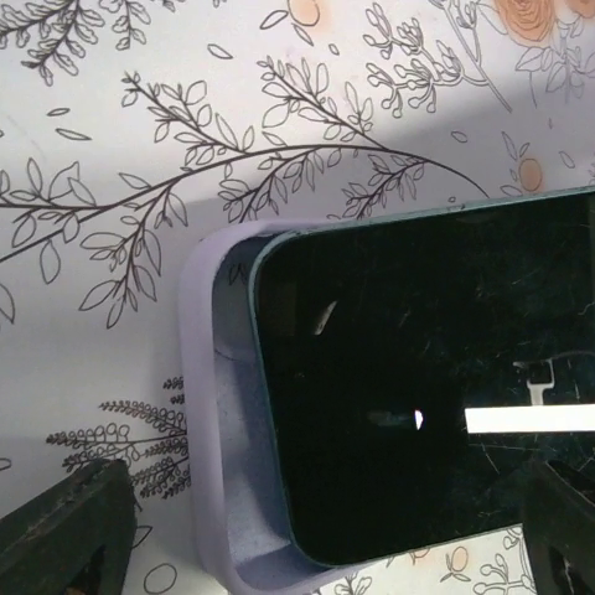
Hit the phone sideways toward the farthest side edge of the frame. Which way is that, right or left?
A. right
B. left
B
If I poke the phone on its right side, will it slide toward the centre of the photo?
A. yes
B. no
A
